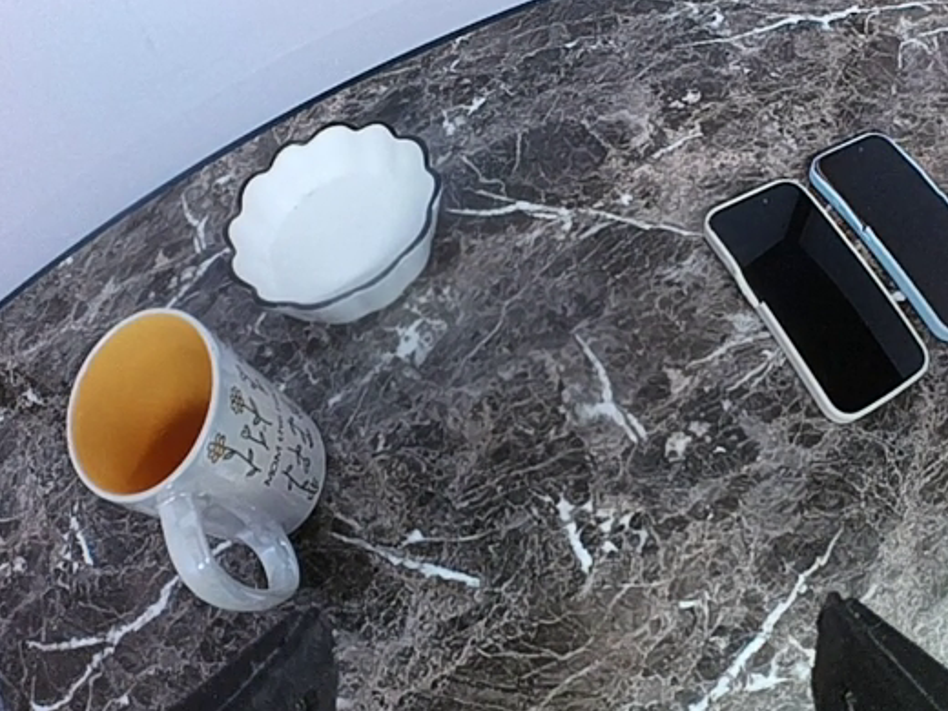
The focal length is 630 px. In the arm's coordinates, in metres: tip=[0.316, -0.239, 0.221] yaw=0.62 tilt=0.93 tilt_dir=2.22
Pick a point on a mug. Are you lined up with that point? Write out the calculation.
Mug: at (181, 432)
Spot straight below the gripper: (594, 639)
Gap right in the picture ≈ -0.208 m
Gap up in the picture ≈ 0.088 m
Picture right, in the arm's axes = (cos(yaw), sin(yaw)) = (cos(0.62), sin(0.62)) = (0.814, 0.581)
Picture up, in the arm's axes = (-sin(yaw), cos(yaw)) = (-0.581, 0.814)
Move = gap right × picture right + gap up × picture up = -0.208 × (0.814, 0.581) + 0.088 × (-0.581, 0.814) = (-0.220, -0.049) m
Goal = tip + move = (0.316, -0.239) + (-0.220, -0.049) = (0.096, -0.288) m
Distance to move = √((-0.220)² + (-0.049)²) = 0.225 m
Lined up (within 0.02 m)? 0.225 ≥ 0.02, so no
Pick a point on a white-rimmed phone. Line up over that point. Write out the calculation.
White-rimmed phone: at (850, 341)
Spot straight below the gripper: (594, 639)
Gap right in the picture ≈ 0.146 m
Gap up in the picture ≈ 0.146 m
Picture right, in the arm's axes = (cos(yaw), sin(yaw)) = (cos(0.62), sin(0.62)) = (0.814, 0.581)
Picture up, in the arm's axes = (-sin(yaw), cos(yaw)) = (-0.581, 0.814)
Move = gap right × picture right + gap up × picture up = 0.146 × (0.814, 0.581) + 0.146 × (-0.581, 0.814) = (0.034, 0.204) m
Goal = tip + move = (0.316, -0.239) + (0.034, 0.204) = (0.350, -0.035) m
Distance to move = √(0.034² + 0.204²) = 0.207 m
Lined up before moving (within 0.02 m)? 0.207 ≥ 0.02, so no
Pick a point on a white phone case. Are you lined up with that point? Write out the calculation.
White phone case: at (801, 367)
Spot straight below the gripper: (594, 639)
Gap right in the picture ≈ 0.116 m
Gap up in the picture ≈ 0.135 m
Picture right, in the arm's axes = (cos(yaw), sin(yaw)) = (cos(0.62), sin(0.62)) = (0.814, 0.581)
Picture up, in the arm's axes = (-sin(yaw), cos(yaw)) = (-0.581, 0.814)
Move = gap right × picture right + gap up × picture up = 0.116 × (0.814, 0.581) + 0.135 × (-0.581, 0.814) = (0.016, 0.177) m
Goal = tip + move = (0.316, -0.239) + (0.016, 0.177) = (0.332, -0.062) m
Distance to move = √(0.016² + 0.177²) = 0.178 m
Lined up (within 0.02 m)? 0.178 ≥ 0.02, so no
